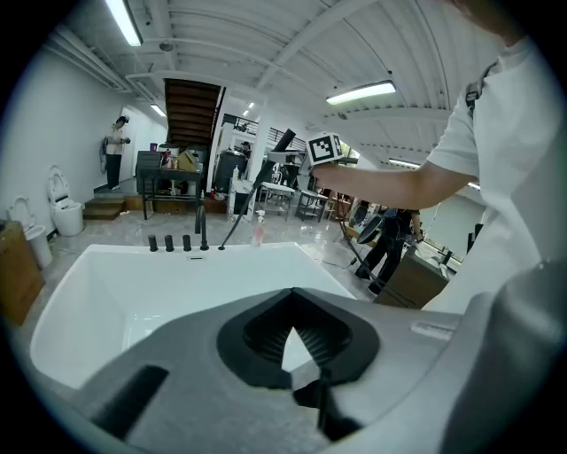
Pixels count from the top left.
Camera-wise, the spot at [354, 144] or the spot at [260, 269], which is closer? Reply in plain English.
Should be the spot at [260, 269].
Camera-wise, the spot at [325, 111] or the spot at [404, 279], which is closer? Reply in plain English.
Should be the spot at [404, 279].
Camera-wise, the spot at [317, 142] or the spot at [261, 150], which is closer? Reply in plain English.
Should be the spot at [317, 142].
the camera and the spot at [298, 230] more than 6 metres apart?
No
Determine the distance from the spot at [404, 279] to the spot at [354, 144]. Reply in plain English.
Approximately 4.60 metres.
What is the direct line distance between the spot at [261, 150] and the spot at [317, 142]? Reply in plain English.
Best guess: 2.84 metres.
